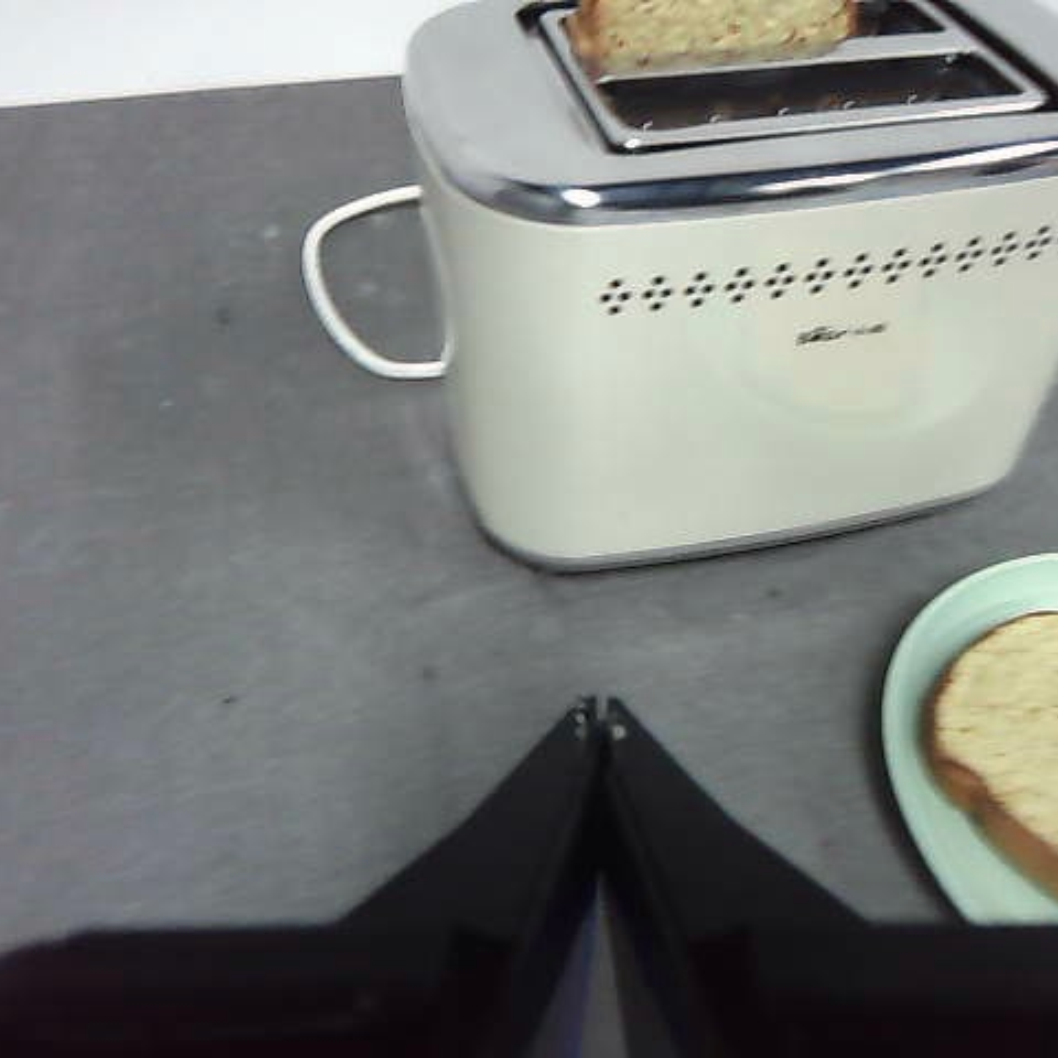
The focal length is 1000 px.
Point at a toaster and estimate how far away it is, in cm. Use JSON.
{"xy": [765, 303], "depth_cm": 32.3}
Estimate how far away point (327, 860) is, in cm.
34.1
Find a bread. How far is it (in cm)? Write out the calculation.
Position in the image: (618, 34)
Opposite edges: (571, 37), (845, 37)
Apparent size = 845 - 571 = 274 px
Physical size: about 9.9 cm
Depth = focal length * physical size / apparent size = 1000 * 9.9 / 274 = 36.1 cm
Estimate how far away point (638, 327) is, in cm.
32.1
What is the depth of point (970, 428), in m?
0.397
